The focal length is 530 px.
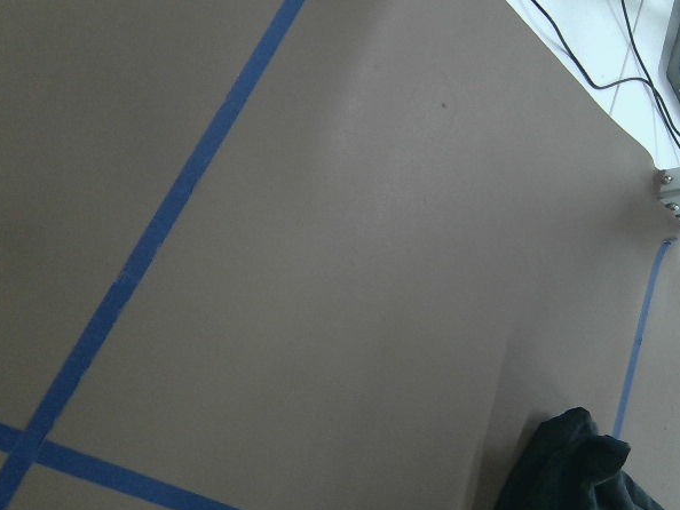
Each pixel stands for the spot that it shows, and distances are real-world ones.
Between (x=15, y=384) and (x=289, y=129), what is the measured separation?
0.18 metres

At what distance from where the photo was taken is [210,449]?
10.35 inches

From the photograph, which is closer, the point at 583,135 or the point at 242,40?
the point at 242,40

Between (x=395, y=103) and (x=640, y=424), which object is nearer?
(x=395, y=103)

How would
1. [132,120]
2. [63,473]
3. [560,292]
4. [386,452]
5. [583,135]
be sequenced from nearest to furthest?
[63,473]
[132,120]
[386,452]
[560,292]
[583,135]

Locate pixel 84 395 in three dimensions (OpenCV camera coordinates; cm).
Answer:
(-11.4, 6.2, 23.6)

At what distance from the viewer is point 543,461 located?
1.210 ft

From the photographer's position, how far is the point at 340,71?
0.32 metres

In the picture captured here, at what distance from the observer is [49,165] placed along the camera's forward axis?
23.7 cm

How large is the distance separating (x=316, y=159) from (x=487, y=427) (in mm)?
214

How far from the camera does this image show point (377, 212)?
1.080 ft

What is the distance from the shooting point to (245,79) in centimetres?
29.0

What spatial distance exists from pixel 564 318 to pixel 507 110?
167mm

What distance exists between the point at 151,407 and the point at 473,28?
332mm

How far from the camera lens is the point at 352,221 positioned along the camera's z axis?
12.55 inches

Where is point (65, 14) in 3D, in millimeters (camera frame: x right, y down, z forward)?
(-126, -111, 245)

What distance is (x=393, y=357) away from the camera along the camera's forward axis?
0.33 m

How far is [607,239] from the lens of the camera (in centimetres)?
45.6

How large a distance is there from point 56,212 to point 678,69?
2.624 feet

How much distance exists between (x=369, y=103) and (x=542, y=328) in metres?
0.21

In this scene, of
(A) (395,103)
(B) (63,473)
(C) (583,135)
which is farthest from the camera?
(C) (583,135)

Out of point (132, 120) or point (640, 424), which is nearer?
point (132, 120)

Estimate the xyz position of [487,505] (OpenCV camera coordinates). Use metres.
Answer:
(0.099, 0.169, 0.356)
